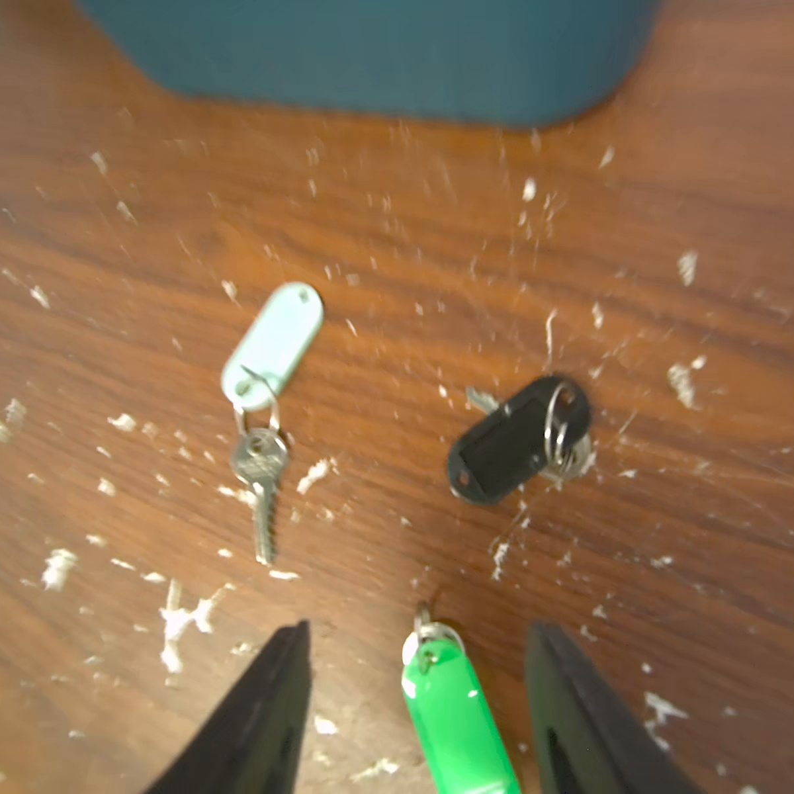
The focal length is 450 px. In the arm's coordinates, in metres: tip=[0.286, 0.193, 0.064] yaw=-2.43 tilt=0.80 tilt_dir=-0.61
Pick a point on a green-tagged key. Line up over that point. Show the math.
Green-tagged key: pixel (456, 732)
Where the gripper would land: (432, 621)
Error right in the image ≈ 0.007 m
Error up in the image ≈ -0.026 m
Image right, in the arm's axes = (cos(yaw), sin(yaw)) = (cos(-2.43), sin(-2.43)) = (-0.757, -0.653)
Image up, in the arm's axes = (-sin(yaw), cos(yaw)) = (0.653, -0.757)
Move = error right × image right + error up × image up = 0.007 × (-0.757, -0.653) + (-0.026) × (0.653, -0.757) = (-0.022, 0.015) m
Target = tip + move = (0.286, 0.193) + (-0.022, 0.015) = (0.264, 0.208) m
Length of the move = √((-0.022)² + 0.015²) = 0.027 m
Lined up already (within 0.02 m)? 0.027 ≥ 0.02, so no
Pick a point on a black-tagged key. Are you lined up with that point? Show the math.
Black-tagged key: pixel (501, 450)
Where the gripper would land: (432, 621)
Error right in the image ≈ 0.024 m
Error up in the image ≈ 0.048 m
Image right, in the arm's axes = (cos(yaw), sin(yaw)) = (cos(-2.43), sin(-2.43)) = (-0.757, -0.653)
Image up, in the arm's axes = (-sin(yaw), cos(yaw)) = (0.653, -0.757)
Move = error right × image right + error up × image up = 0.024 × (-0.757, -0.653) + 0.048 × (0.653, -0.757) = (0.013, -0.052) m
Target = tip + move = (0.286, 0.193) + (0.013, -0.052) = (0.299, 0.141) m
Length of the move = √(0.013² + (-0.052)²) = 0.054 m
Lined up (within 0.02 m)? 0.054 ≥ 0.02, so no
